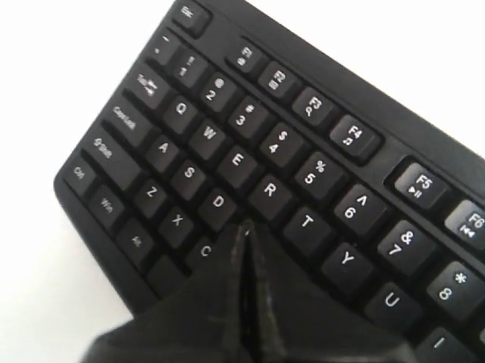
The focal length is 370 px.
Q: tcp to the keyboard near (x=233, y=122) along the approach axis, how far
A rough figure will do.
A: About 2 in.
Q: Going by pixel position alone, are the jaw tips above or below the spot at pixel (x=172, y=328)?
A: Above.
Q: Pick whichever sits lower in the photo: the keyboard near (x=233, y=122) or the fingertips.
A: The fingertips.
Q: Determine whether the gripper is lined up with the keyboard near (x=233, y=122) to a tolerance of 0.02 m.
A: no
